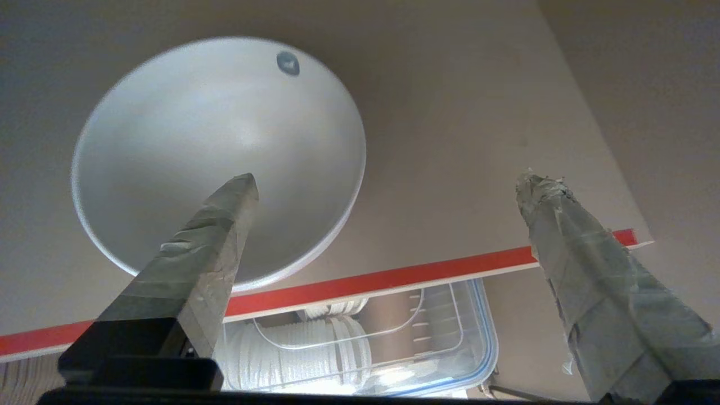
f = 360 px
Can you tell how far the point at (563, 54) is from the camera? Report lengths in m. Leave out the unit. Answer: 0.247
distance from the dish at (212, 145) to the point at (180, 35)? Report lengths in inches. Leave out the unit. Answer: 4.5
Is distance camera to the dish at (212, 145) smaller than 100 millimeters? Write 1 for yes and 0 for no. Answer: 0
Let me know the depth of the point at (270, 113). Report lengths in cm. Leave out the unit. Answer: 20.4
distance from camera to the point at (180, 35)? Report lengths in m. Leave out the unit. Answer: 0.259
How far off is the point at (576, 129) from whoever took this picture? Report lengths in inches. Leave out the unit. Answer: 9.2
